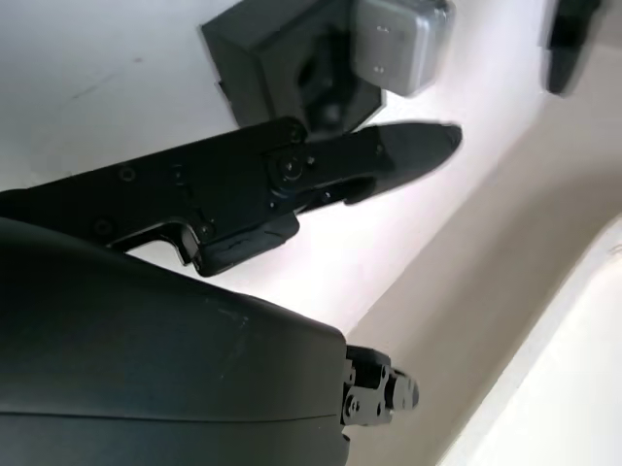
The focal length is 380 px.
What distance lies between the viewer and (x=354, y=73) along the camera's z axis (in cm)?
20.3

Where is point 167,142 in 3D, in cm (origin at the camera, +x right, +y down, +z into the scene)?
(-7.5, -4.5, 18.8)

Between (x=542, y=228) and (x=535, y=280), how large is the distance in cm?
10.8

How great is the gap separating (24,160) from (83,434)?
0.457 feet

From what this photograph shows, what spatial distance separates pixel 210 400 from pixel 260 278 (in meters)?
0.27

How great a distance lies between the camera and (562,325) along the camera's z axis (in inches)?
25.54

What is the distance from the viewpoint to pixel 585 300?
661 mm

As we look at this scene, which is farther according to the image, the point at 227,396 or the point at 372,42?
the point at 372,42

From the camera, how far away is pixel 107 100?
0.15 m

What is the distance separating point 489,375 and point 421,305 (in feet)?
0.51

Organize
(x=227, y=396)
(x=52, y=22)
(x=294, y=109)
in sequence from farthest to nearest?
(x=294, y=109) → (x=52, y=22) → (x=227, y=396)

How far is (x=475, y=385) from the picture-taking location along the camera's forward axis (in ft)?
2.04

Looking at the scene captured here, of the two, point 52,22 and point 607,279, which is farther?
point 607,279

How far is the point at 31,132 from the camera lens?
14.3cm

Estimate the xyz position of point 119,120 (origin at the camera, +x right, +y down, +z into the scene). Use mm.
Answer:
(-86, -49, 163)

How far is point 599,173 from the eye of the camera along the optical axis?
75.1 centimetres

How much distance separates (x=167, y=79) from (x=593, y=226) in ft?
2.64

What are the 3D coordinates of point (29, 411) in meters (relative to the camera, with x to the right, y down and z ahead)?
(-0.034, 0.021, 0.045)

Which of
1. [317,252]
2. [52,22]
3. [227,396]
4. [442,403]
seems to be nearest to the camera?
[227,396]

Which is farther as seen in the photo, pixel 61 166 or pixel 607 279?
pixel 607 279

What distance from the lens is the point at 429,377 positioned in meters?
0.64

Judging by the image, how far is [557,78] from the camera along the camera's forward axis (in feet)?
0.90

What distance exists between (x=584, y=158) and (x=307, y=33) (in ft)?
2.67
